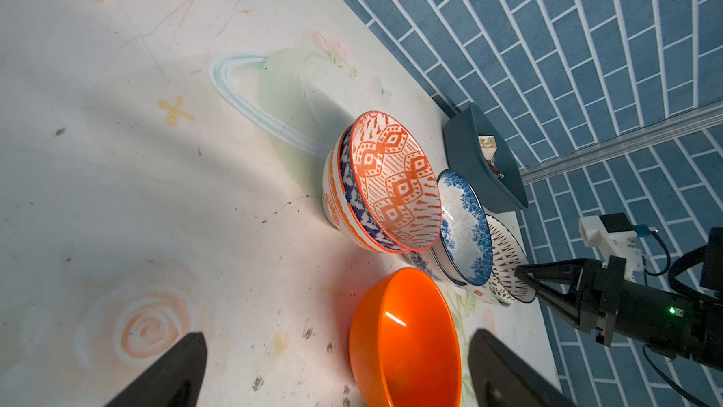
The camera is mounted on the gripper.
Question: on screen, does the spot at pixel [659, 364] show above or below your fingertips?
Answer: below

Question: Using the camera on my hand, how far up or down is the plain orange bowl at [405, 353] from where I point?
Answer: down 16.2 centimetres

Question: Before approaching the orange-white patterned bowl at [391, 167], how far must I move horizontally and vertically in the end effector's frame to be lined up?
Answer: right 5.7 centimetres / down 2.9 centimetres

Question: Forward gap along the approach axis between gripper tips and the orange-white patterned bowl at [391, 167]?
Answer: 19.5 centimetres

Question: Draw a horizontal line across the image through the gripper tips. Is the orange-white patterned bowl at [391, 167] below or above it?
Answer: above

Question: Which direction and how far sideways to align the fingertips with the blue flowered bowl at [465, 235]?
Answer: right 15.3 centimetres

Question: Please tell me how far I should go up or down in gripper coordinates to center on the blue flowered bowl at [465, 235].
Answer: down 11.3 centimetres

